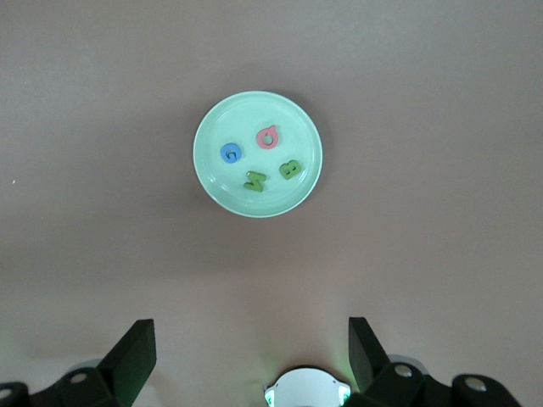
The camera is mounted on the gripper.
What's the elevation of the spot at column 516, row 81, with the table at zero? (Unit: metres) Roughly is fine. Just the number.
0.00
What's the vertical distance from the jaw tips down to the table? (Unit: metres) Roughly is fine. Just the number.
0.39
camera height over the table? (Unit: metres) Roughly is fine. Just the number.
0.51
